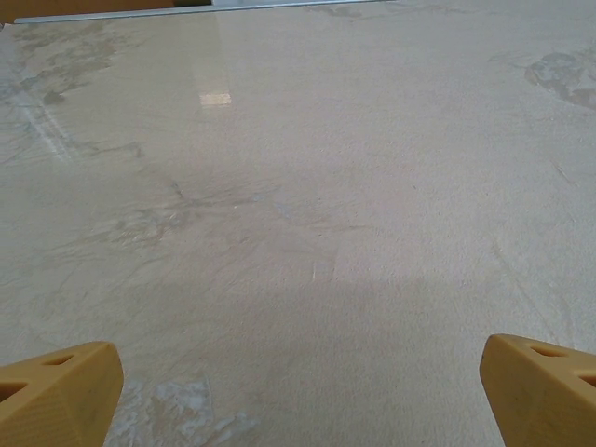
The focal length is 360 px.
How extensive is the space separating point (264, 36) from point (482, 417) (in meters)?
0.318

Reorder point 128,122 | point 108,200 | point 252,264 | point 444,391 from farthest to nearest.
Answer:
point 128,122 > point 108,200 > point 252,264 > point 444,391

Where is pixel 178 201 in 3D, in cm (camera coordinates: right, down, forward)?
(-6.6, -1.1, 20.7)

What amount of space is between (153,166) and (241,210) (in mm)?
70

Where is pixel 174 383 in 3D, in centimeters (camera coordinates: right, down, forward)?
(-4.9, 6.6, 14.8)

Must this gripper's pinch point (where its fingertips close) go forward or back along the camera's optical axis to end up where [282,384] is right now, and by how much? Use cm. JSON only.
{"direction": "forward", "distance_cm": 5.2}

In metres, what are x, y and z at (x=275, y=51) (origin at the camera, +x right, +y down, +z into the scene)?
(-0.016, -0.143, 0.305)

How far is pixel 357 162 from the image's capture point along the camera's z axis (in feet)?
0.725

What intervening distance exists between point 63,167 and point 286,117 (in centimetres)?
14.7

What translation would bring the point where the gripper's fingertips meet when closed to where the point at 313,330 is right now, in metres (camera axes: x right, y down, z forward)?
(0.008, 0.014, 0.065)

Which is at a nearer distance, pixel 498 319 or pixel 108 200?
pixel 498 319

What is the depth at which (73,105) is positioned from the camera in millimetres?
269

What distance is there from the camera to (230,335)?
0.522ft

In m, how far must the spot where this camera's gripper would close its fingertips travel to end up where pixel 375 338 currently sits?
0.073

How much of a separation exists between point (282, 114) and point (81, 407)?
0.695 feet

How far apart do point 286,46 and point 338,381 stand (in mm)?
271

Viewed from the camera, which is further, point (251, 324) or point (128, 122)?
point (128, 122)

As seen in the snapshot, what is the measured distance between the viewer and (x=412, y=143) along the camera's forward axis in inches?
9.04

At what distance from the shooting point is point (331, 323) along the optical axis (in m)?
0.161

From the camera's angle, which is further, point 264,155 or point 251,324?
point 264,155

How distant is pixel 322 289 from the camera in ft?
0.561

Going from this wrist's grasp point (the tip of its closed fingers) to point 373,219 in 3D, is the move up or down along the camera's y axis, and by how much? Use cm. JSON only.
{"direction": "up", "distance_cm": 3.5}

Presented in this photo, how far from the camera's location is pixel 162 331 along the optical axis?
0.161 meters

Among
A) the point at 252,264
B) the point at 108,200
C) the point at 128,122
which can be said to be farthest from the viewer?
the point at 128,122

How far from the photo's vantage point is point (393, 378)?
0.479ft

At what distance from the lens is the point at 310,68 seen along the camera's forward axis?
0.286 m

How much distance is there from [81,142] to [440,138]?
23.7cm
